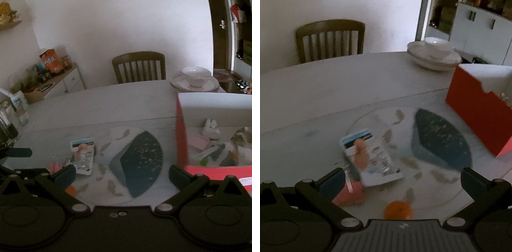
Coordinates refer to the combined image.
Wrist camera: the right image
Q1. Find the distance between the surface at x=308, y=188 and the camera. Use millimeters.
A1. 89 millimeters

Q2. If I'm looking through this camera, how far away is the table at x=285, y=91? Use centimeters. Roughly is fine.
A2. 44 centimeters

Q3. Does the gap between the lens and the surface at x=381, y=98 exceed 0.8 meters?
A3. nope

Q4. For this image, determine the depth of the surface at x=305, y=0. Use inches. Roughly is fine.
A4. 33 inches

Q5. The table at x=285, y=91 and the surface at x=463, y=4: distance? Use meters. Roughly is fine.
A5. 2.63 meters

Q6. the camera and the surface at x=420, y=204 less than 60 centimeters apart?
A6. yep

